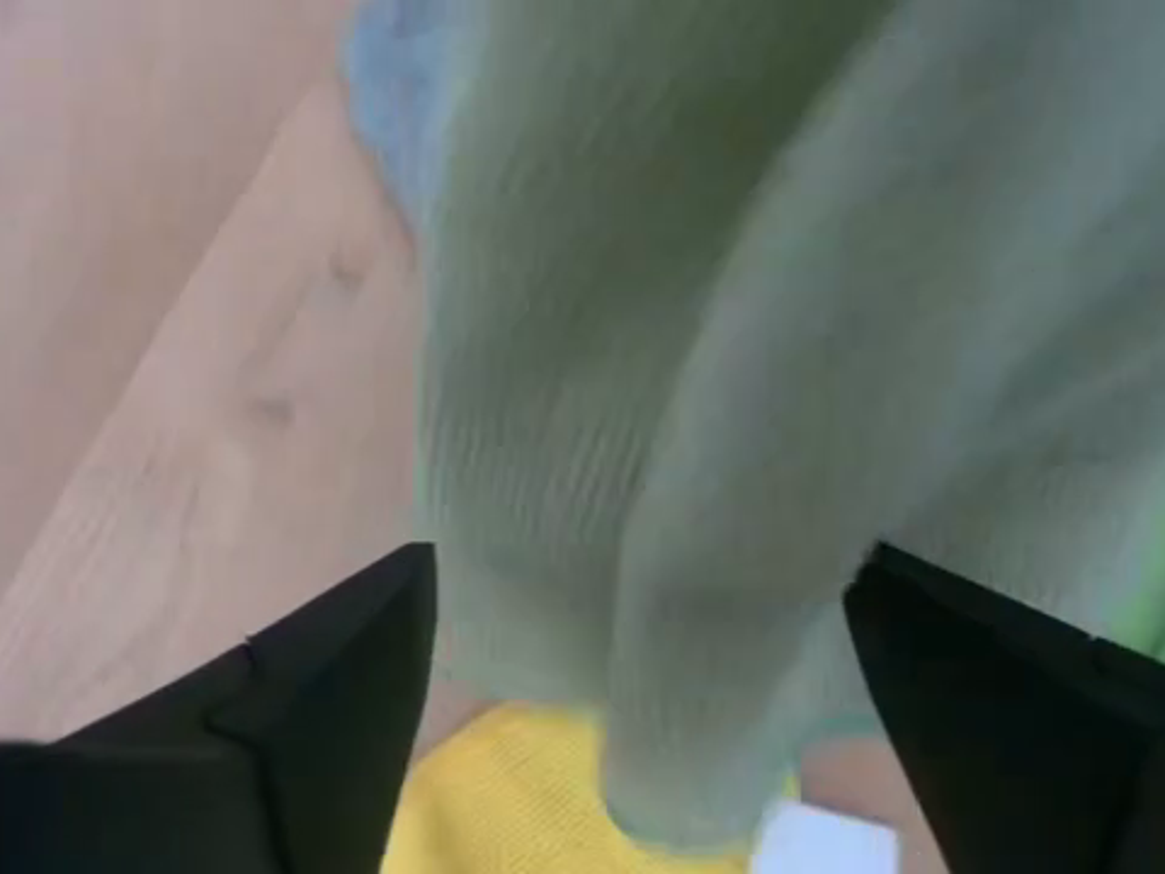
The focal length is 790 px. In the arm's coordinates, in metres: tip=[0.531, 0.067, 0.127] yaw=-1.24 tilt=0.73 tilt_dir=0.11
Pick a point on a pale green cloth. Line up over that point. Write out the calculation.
Pale green cloth: pixel (765, 365)
Going straight down, the gripper lands at: (646, 581)
Error right in the image ≈ 0.006 m
Error up in the image ≈ 0.018 m
Image right, in the arm's axes = (cos(yaw), sin(yaw)) = (cos(-1.24), sin(-1.24)) = (0.325, -0.946)
Image up, in the arm's axes = (-sin(yaw), cos(yaw)) = (0.946, 0.325)
Move = error right × image right + error up × image up = 0.006 × (0.325, -0.946) + 0.018 × (0.946, 0.325) = (0.019, 0.000) m
New position = tip + move = (0.531, 0.067) + (0.019, 0.000) = (0.550, 0.067) m
Length of the move = √(0.019² + 0.000²) = 0.019 m
Lined up before the move (within 0.02 m)? 0.019 < 0.02, so yes
